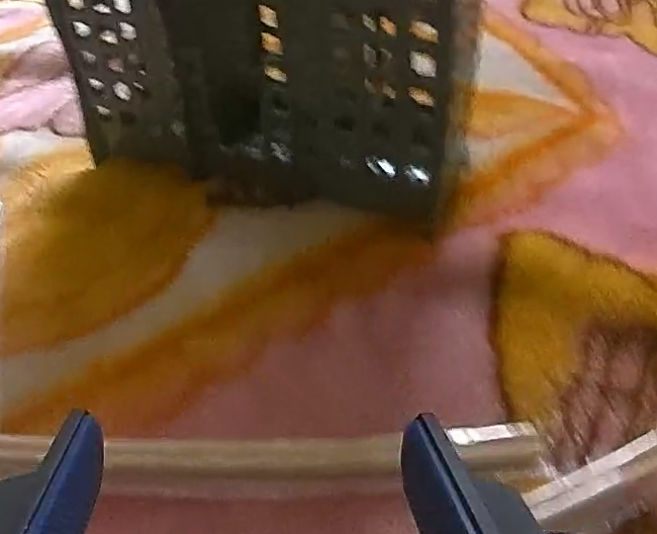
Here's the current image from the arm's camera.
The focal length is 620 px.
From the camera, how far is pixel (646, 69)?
approximately 0.335 m
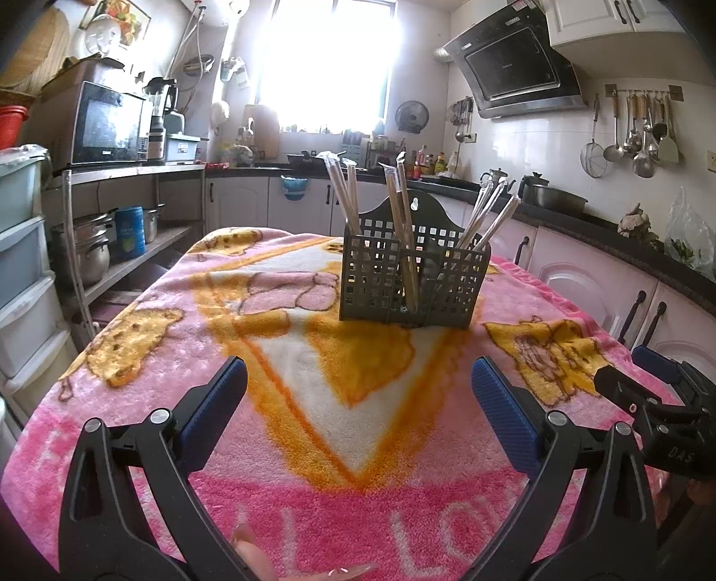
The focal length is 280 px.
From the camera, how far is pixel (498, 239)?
approximately 0.803 m
